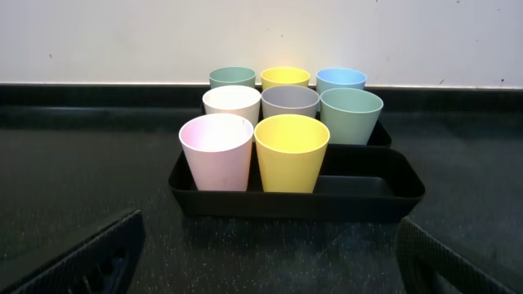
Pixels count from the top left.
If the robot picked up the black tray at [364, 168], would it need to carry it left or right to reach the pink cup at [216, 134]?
left

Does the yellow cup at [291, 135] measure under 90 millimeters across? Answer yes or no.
yes

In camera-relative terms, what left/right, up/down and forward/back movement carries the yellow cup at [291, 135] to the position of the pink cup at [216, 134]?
86 millimeters to the left / 1 millimeter up / 3 millimeters back

